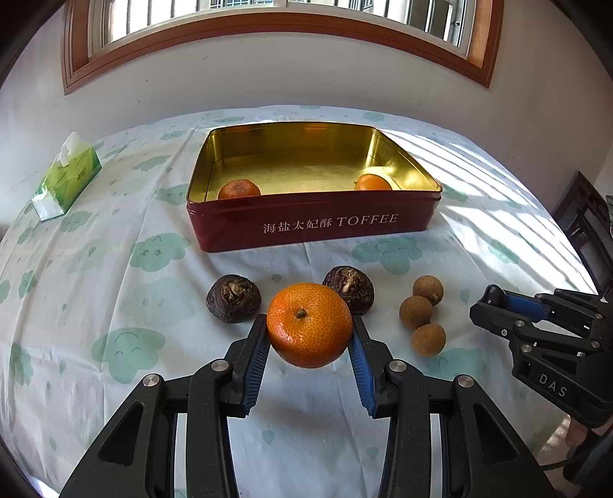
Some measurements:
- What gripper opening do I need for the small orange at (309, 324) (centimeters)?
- Approximately 3.8 centimeters.
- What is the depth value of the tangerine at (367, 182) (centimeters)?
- Approximately 22.7 centimeters.
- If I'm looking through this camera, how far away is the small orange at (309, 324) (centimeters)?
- Approximately 9.6 centimeters.
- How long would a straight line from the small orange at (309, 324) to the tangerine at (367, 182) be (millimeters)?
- Approximately 178 millimeters.
